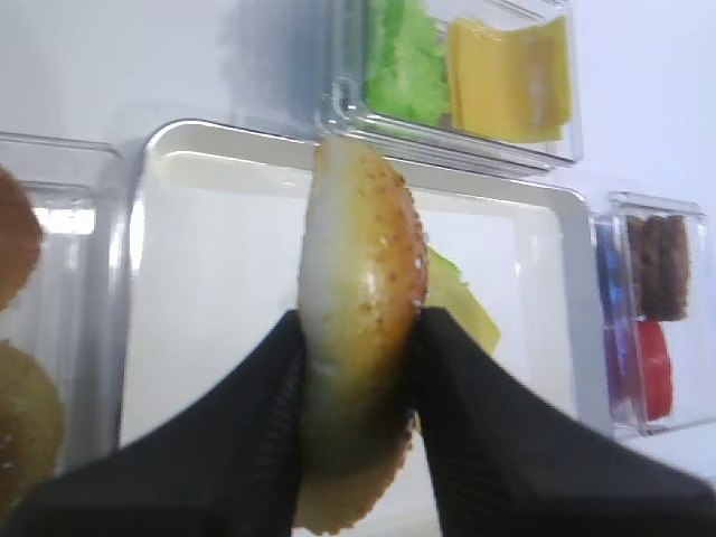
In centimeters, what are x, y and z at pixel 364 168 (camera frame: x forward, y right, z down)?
(12.3, 0.1, -1.7)

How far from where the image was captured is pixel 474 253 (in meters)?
0.425

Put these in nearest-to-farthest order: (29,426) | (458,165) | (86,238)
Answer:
(29,426) → (86,238) → (458,165)

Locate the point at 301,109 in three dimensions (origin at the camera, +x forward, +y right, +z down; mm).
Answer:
(368, -39, -90)

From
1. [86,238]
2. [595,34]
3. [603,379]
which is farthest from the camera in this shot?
[595,34]

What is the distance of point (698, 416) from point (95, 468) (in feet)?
1.753

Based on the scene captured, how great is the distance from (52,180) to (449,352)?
262 mm

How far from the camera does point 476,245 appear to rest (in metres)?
0.427

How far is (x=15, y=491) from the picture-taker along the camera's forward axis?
209mm

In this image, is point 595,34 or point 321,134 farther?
point 595,34

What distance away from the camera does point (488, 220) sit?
43.8 centimetres

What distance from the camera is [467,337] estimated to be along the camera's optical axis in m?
0.102

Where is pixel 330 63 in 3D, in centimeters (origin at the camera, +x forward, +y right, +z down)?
(32.4, -1.7, -10.6)

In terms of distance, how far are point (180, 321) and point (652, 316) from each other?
1.249 feet

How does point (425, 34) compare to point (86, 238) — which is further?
point (425, 34)

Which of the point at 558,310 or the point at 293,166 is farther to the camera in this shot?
the point at 558,310

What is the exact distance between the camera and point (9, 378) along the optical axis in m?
0.226

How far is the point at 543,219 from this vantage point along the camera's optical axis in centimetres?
47.0

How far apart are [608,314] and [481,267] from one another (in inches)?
4.74

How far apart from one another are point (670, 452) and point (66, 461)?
0.492 meters

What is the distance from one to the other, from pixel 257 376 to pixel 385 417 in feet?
0.109

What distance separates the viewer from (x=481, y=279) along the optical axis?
0.424 metres

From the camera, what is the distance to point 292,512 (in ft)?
0.315
